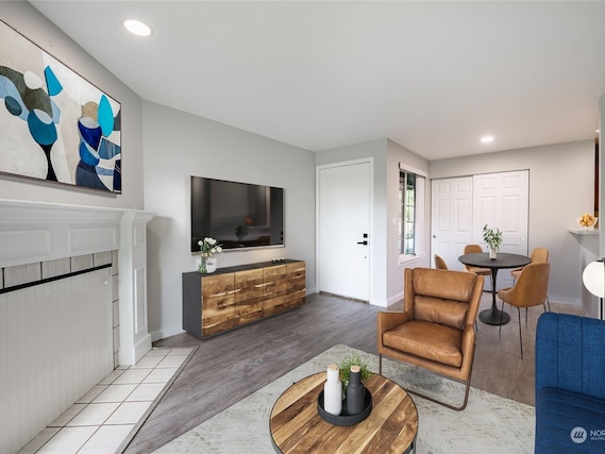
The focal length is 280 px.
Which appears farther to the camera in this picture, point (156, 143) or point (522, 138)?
point (522, 138)

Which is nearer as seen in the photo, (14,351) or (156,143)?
(14,351)

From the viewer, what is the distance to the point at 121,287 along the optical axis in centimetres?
251

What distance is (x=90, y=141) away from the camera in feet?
7.07

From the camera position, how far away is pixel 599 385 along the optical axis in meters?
1.31

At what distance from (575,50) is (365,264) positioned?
10.7 ft

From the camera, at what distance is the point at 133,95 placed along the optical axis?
9.05 feet

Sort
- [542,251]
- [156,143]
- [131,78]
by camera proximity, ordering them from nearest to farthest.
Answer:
[131,78], [156,143], [542,251]

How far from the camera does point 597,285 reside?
5.47ft

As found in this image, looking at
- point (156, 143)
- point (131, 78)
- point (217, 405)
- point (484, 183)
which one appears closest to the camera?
point (217, 405)

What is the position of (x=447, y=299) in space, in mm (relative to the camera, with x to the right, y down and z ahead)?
(1233, 615, 2320)

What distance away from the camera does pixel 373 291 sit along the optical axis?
4.32 metres

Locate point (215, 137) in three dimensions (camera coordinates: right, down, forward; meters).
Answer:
(-1.10, -1.13, 3.52)

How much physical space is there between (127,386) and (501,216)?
18.9ft

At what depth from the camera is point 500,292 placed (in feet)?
10.3

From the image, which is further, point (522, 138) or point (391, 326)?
point (522, 138)

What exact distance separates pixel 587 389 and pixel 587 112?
3311 mm

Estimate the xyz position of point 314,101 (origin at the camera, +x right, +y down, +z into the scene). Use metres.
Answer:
(0.13, -1.34, 2.94)

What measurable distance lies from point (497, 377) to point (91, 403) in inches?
122

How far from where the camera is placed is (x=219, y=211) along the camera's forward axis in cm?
353

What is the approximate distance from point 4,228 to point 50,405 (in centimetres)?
117

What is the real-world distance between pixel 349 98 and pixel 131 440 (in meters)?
3.23

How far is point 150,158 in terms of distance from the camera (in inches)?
117
